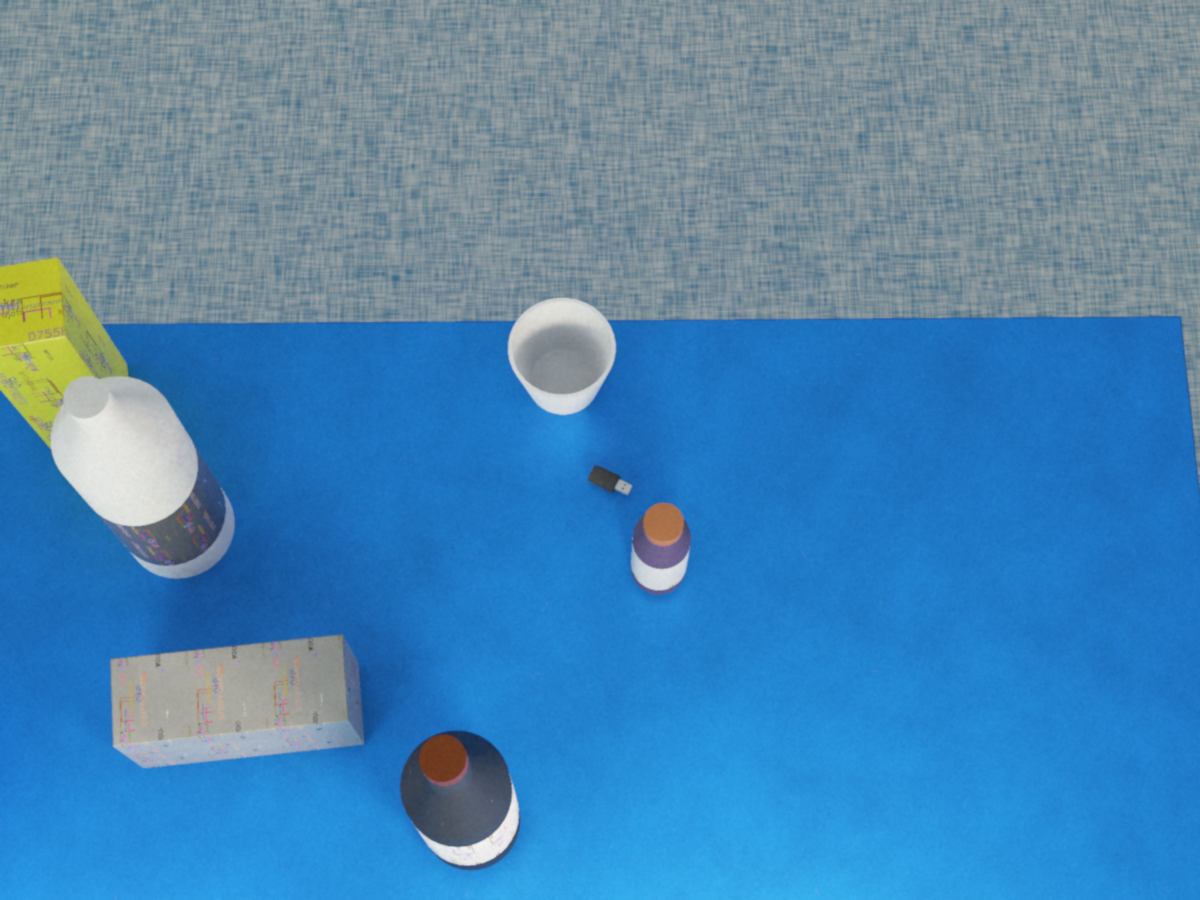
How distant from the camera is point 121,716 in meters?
1.440

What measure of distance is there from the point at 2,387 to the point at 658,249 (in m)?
1.134

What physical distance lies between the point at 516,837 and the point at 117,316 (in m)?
1.161

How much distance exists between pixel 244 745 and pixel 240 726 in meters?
0.053

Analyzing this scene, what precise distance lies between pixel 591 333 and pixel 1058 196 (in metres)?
1.084

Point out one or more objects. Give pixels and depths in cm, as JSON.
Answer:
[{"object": "cup", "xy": [562, 353], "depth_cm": 163.6}, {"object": "bottle", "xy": [660, 549], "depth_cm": 147.1}]

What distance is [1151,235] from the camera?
2464 mm

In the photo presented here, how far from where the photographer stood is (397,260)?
8.043ft

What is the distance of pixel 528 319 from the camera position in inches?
62.07

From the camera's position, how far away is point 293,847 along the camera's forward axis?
1513mm

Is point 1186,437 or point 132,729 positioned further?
point 1186,437

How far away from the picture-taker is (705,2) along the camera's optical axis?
8.421 feet

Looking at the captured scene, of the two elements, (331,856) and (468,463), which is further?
(468,463)

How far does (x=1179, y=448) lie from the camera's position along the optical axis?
1615mm

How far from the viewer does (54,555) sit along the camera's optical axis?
5.200 feet

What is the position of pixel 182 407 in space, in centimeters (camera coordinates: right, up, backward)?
(-34.7, 3.5, -162.5)

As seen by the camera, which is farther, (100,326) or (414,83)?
(414,83)

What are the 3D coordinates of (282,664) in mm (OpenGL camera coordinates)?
(-236, -159, -1453)
